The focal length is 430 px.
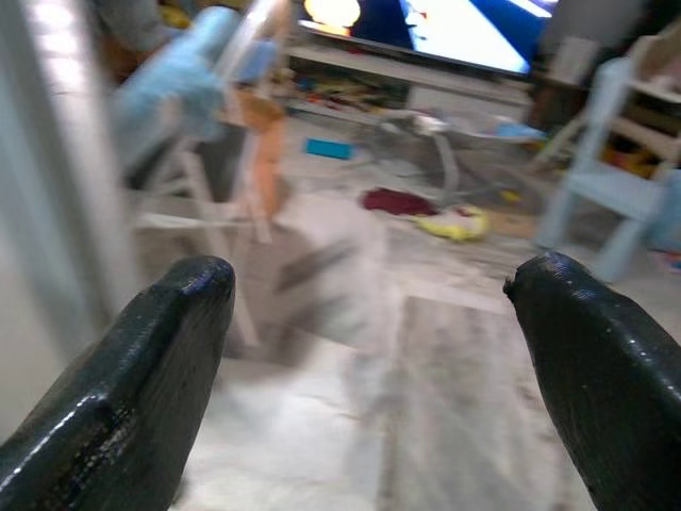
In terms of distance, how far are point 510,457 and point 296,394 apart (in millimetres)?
496

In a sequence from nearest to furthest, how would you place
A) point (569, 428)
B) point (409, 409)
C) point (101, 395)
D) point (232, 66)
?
point (101, 395)
point (569, 428)
point (232, 66)
point (409, 409)

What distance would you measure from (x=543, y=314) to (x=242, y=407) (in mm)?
931

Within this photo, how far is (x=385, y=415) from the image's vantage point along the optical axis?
0.966 meters

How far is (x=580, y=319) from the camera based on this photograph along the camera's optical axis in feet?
0.248

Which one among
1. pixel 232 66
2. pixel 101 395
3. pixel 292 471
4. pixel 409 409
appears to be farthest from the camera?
pixel 409 409

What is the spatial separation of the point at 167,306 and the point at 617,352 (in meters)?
0.072

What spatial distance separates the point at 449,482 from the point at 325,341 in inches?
16.57

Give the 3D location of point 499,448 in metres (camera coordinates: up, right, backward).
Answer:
(-0.448, 0.356, -0.958)

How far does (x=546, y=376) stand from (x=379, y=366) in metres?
1.015

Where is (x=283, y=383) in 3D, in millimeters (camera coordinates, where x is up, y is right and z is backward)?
(-307, -132, -980)

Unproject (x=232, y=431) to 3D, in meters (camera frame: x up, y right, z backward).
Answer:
(-0.376, -0.225, -0.882)

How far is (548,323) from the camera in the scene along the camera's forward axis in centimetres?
8.6

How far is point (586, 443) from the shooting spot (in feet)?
0.242

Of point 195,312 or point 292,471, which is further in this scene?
point 292,471

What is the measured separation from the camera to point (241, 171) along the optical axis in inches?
36.13

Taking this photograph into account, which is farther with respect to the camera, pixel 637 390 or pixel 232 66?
pixel 232 66

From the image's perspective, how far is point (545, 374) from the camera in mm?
88

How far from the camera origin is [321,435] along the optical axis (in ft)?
2.972

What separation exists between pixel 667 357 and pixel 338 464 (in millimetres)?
914

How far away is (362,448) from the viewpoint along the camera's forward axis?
2.960 ft

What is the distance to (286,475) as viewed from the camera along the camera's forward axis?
840 millimetres
